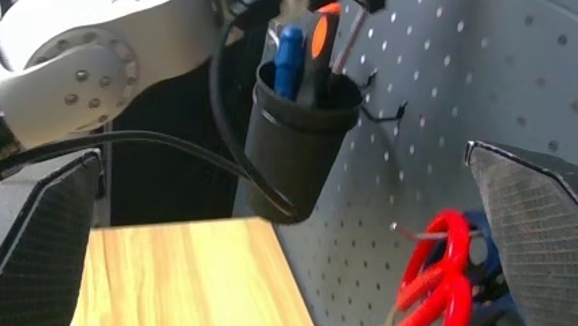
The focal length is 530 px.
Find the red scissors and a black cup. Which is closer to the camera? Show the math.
Red scissors: pixel (442, 287), depth: about 25.2 cm
Black cup: pixel (293, 139), depth: about 38.1 cm
Compare the depths: 25.2 < 38.1
Closer to the camera: red scissors
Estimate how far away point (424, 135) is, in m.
0.361
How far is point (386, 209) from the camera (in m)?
0.410
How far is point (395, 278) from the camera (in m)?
0.397
